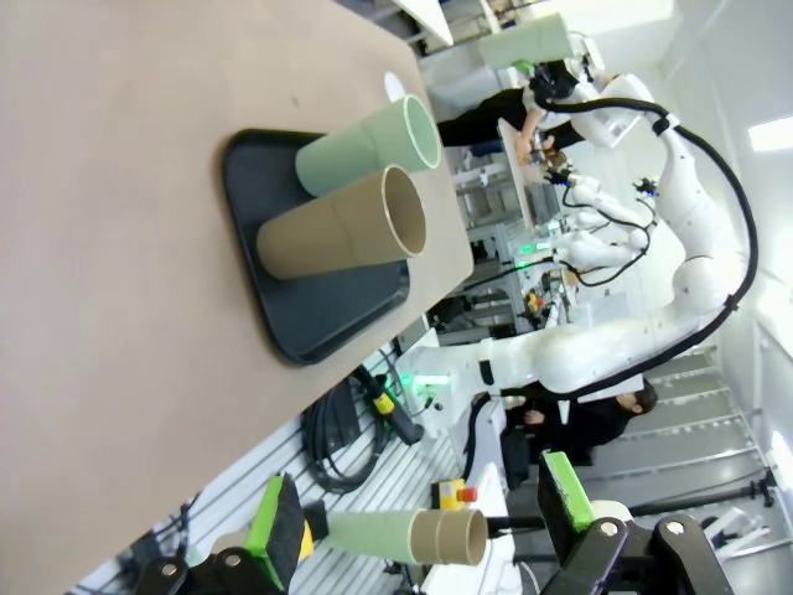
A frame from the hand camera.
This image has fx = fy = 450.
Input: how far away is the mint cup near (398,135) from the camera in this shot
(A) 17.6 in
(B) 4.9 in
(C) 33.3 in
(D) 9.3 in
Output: (A) 17.6 in
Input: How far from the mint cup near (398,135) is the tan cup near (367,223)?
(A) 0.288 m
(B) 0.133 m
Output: (B) 0.133 m
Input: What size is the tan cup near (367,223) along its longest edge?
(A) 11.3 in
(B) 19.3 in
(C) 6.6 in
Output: (C) 6.6 in
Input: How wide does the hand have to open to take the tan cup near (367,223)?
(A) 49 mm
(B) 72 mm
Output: (B) 72 mm
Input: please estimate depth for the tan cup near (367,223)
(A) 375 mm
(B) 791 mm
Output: (A) 375 mm
